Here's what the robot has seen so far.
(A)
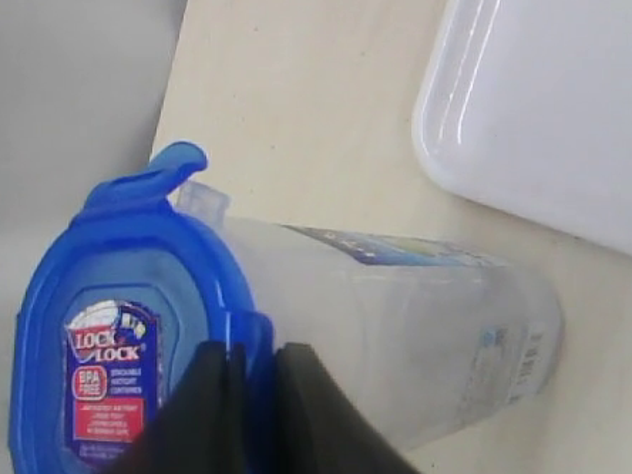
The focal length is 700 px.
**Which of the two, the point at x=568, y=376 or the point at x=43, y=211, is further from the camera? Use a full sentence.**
Between the point at x=568, y=376 and the point at x=43, y=211, the more distant from the lens is the point at x=43, y=211.

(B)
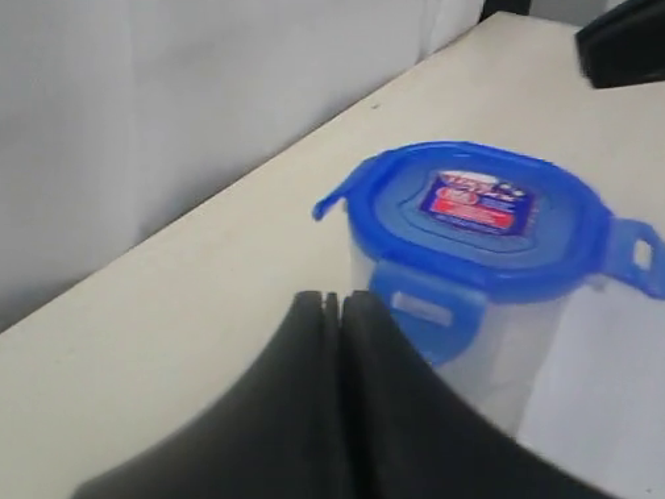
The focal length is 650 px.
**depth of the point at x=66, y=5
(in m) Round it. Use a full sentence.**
From the lens, the point at x=66, y=5 is about 0.37 meters away.

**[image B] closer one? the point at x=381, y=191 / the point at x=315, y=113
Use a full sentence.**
Of the point at x=381, y=191 and the point at x=315, y=113, the lower depth value goes to the point at x=381, y=191.

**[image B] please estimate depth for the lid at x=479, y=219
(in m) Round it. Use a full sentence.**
In camera coordinates, the lid at x=479, y=219 has a depth of 0.20 meters.

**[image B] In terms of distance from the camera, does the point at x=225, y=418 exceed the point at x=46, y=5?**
Nope.

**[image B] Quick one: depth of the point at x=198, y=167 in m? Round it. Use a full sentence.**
The estimated depth of the point at x=198, y=167 from the camera is 0.52 meters.

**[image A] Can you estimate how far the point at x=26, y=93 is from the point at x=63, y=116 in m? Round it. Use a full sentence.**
Taking depth into account, the point at x=63, y=116 and the point at x=26, y=93 are 0.03 meters apart.

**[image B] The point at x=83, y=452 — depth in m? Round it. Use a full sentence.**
Relative to the camera, the point at x=83, y=452 sits at a depth of 0.34 meters.

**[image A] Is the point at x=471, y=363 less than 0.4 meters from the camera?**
Yep.

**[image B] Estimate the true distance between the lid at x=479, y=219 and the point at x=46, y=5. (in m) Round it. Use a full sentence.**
A straight line from the lid at x=479, y=219 to the point at x=46, y=5 would be 0.29 meters long.

